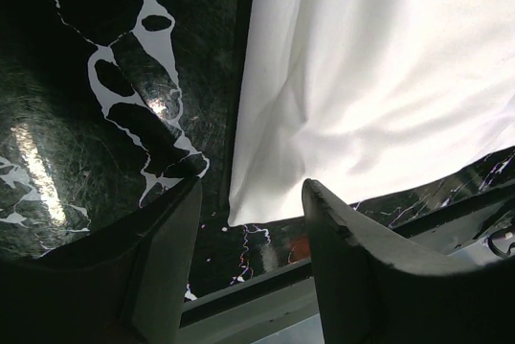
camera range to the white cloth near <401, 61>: 0.131 m
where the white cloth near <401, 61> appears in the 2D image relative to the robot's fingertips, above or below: above
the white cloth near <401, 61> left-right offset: 0.054 m to the right
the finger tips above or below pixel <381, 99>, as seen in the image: below
